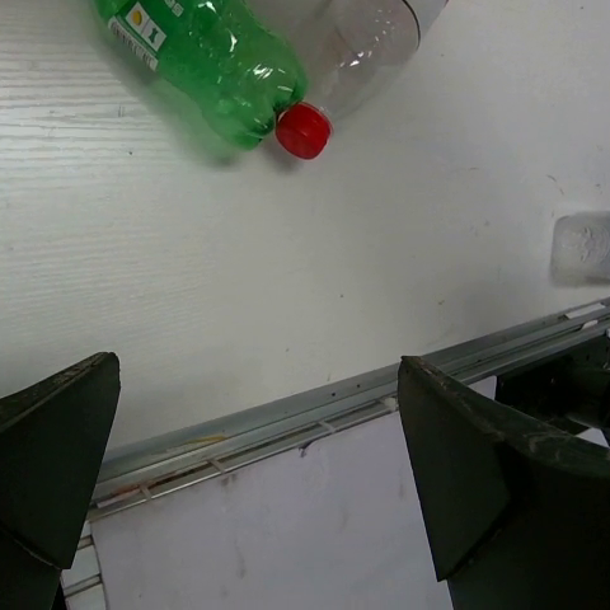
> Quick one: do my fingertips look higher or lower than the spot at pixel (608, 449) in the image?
higher
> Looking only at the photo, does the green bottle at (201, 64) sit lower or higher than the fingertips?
higher
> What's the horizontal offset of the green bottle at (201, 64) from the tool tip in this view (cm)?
left by 3.3
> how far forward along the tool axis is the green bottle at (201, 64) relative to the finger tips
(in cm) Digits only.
17.6
